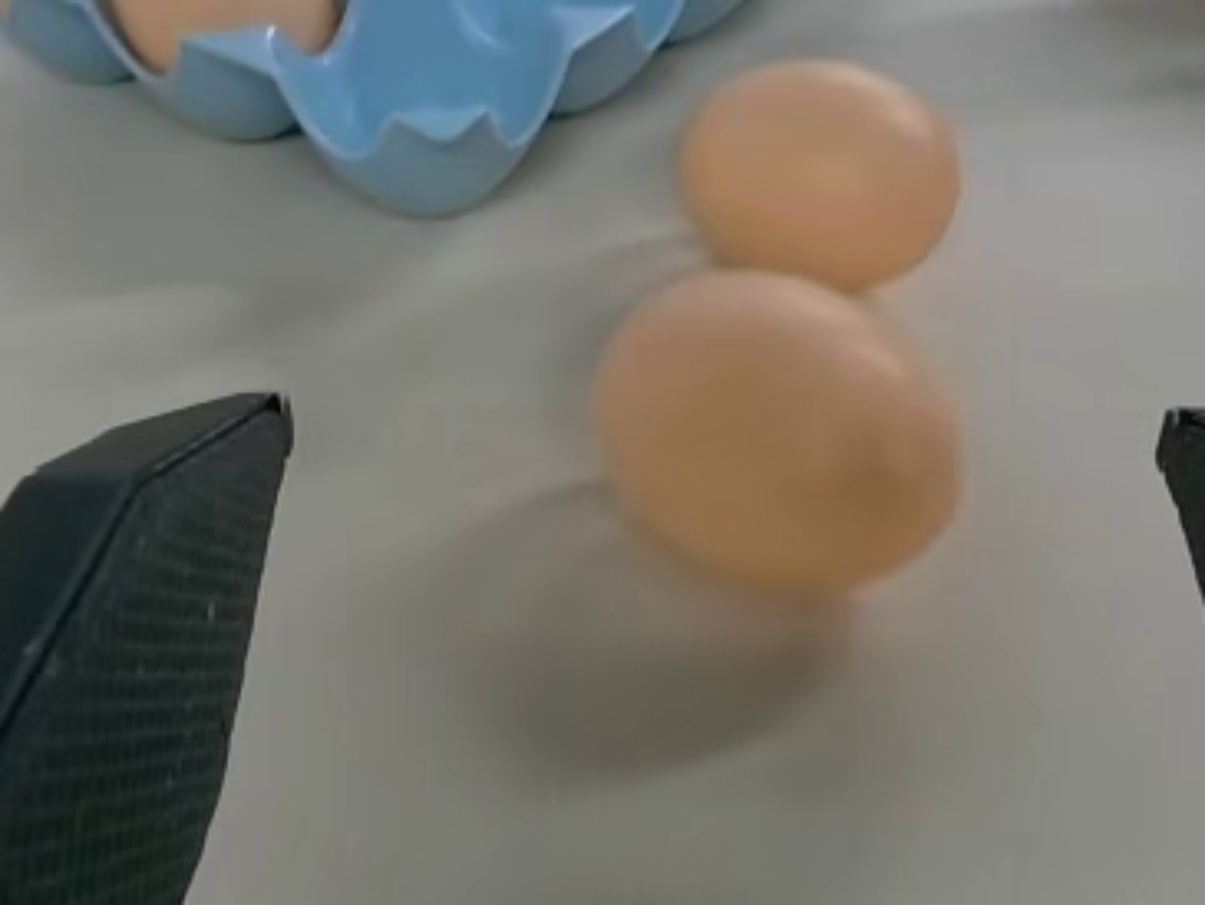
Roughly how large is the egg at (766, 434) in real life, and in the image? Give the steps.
Actual span: about 4.6 cm
Opposite edges: (599, 434), (959, 434)
Span in pixels = 959 - 599 = 360 px
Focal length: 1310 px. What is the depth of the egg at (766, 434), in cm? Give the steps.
Distance from the camera = focal length * actual span / span in pixels = 1310 * 4.6 / 360 = 16.7 cm
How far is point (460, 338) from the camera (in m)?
0.216
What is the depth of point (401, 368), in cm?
20.8
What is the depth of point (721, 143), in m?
0.219
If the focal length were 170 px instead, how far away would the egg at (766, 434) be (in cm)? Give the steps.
Distance from the camera = focal length * actual span / span in pixels = 170 * 4.6 / 360 = 2.2 cm
